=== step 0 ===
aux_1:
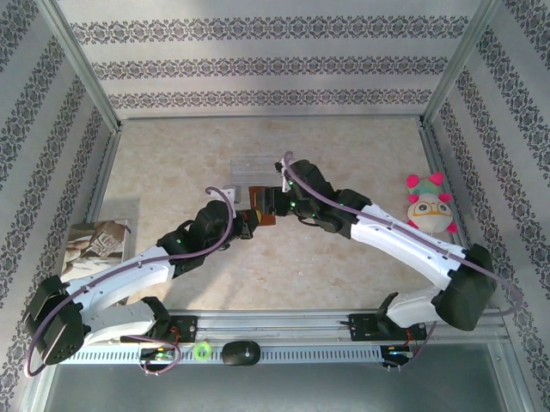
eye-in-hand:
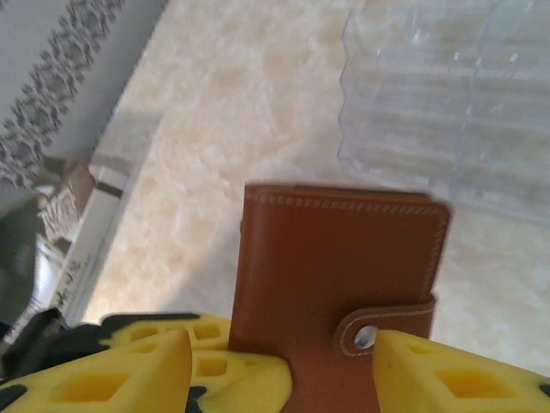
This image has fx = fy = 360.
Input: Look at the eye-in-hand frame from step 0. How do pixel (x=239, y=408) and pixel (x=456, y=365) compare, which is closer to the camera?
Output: pixel (x=456, y=365)
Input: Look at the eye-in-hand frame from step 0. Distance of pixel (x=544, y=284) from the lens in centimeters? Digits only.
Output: 24.7
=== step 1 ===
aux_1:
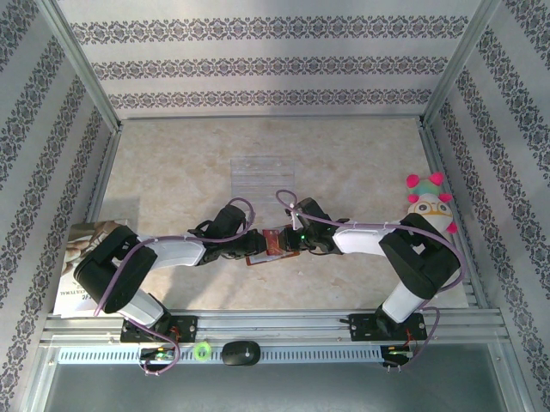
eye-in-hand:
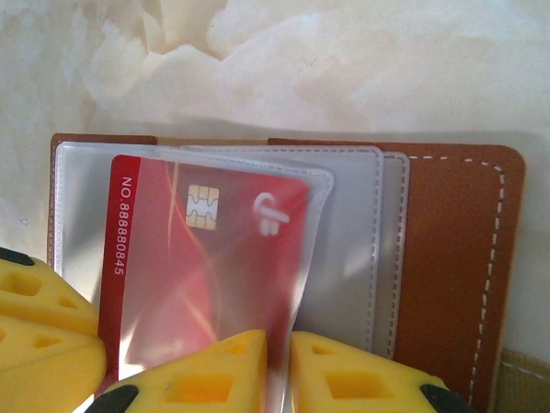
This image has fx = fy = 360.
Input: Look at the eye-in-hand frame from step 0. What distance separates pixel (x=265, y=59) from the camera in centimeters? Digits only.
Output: 45.7
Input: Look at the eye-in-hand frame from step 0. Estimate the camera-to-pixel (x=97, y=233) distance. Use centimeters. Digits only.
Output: 49.1
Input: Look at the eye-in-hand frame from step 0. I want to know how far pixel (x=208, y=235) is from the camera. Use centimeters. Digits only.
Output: 41.2
